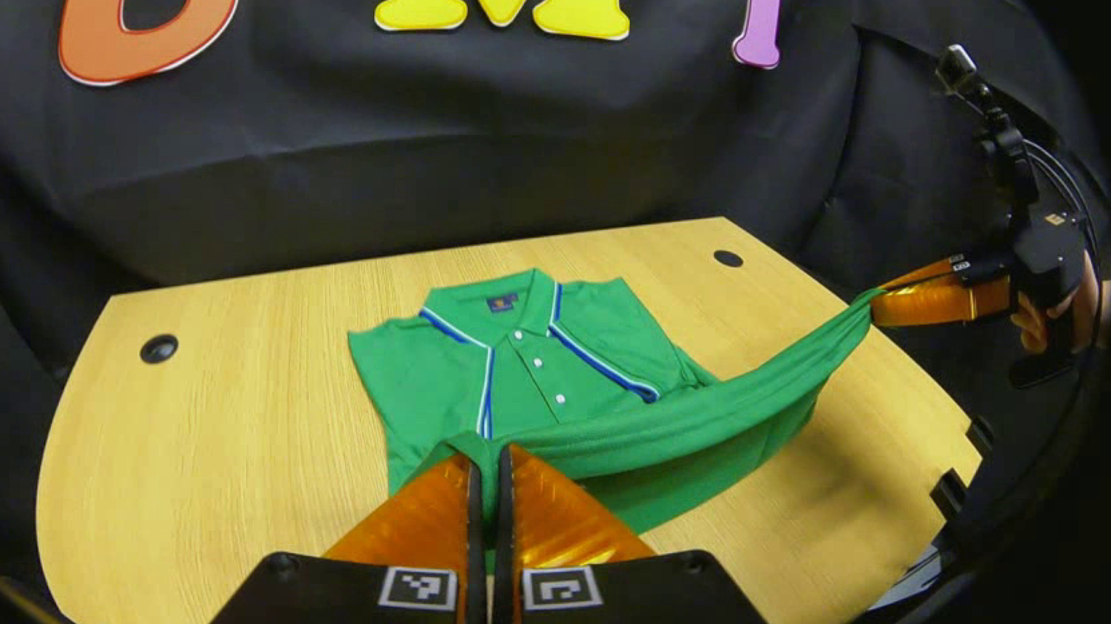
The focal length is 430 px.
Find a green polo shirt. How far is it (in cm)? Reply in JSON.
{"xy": [534, 362], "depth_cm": 39.7}
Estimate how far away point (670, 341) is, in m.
0.43
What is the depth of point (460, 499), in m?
0.10
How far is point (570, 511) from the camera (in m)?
0.10
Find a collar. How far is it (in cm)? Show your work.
Pixel: (456, 305)
Edges: (441, 322), (555, 298)
Size in the image = √((555 − 441)² + (322 − 298)²) = 116 px
Physical size ≈ 13.4 cm
Depth = focal length × physical size ÷ size in the image = 430 × 13.4 ÷ 116 = 49.7 cm
